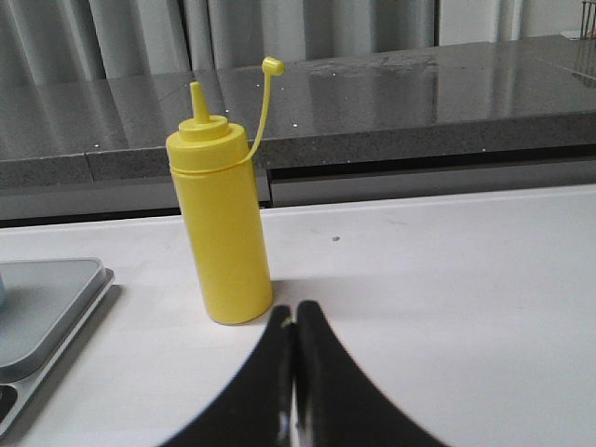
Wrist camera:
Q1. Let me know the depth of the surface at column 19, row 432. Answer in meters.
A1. 0.321

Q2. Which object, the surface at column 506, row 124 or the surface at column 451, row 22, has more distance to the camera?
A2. surface at column 451, row 22

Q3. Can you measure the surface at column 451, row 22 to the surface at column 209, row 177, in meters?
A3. 0.949

